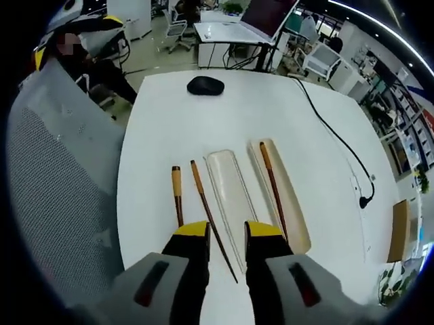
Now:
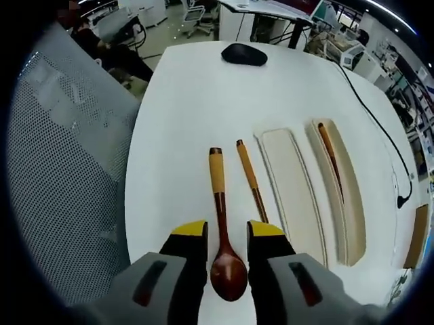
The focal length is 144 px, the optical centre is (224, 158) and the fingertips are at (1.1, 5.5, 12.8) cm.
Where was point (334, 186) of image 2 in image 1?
[268, 194]
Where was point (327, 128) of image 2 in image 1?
[267, 146]
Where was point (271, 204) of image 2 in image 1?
[215, 208]
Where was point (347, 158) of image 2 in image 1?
[283, 169]
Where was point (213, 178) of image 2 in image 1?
[174, 189]
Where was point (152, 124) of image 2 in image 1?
[133, 150]
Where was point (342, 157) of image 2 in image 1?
[280, 168]
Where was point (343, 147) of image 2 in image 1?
[280, 161]
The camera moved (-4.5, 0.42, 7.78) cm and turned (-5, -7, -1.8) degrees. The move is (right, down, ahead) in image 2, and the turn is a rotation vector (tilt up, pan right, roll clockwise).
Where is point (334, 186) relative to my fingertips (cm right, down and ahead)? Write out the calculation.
In image 1: (268, 194)
Lens distortion: too large to triangulate
Depth by eye ≈ 15.3 cm
Right of the camera ≈ 15.2 cm
Down from the camera ≈ 3.9 cm
Offset = (right, down, depth) − fingertips = (15.2, 3.9, 15.3) − (1.1, 5.5, 12.8) = (14.1, -1.6, 2.5) cm
Is that point where the fingertips would close? no
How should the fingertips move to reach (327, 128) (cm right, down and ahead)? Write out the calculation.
In image 1: (267, 146)
Lens distortion: too large to triangulate
Depth by eye ≈ 18.5 cm
Right of the camera ≈ 16.6 cm
Down from the camera ≈ -4.8 cm
Offset = (right, down, depth) − fingertips = (16.6, -4.8, 18.5) − (1.1, 5.5, 12.8) = (15.5, -10.3, 5.7) cm
Is that point where the fingertips would close? no
